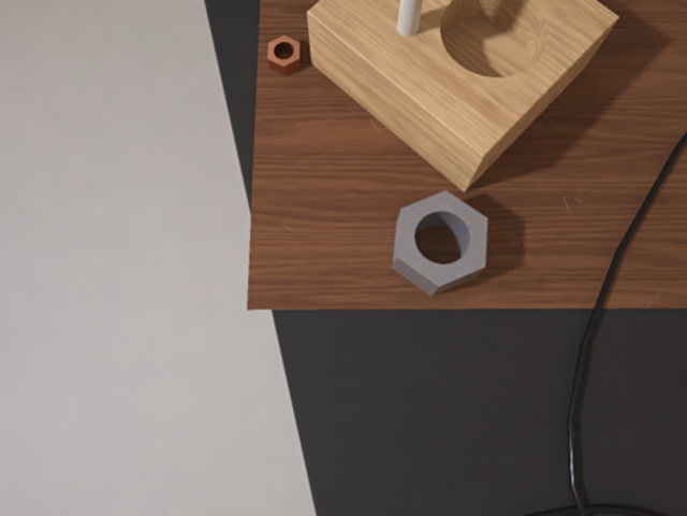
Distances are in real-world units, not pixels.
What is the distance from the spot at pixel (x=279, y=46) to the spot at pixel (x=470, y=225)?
about 13.6 cm
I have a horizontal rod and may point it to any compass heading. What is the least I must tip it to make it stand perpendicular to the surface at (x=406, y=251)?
about 90°
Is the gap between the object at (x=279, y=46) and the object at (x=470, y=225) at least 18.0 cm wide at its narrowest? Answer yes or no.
no
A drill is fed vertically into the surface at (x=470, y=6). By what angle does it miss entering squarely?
about 90°
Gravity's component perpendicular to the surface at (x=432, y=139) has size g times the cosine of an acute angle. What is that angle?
about 90°
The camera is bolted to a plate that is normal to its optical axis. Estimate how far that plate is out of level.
about 16°
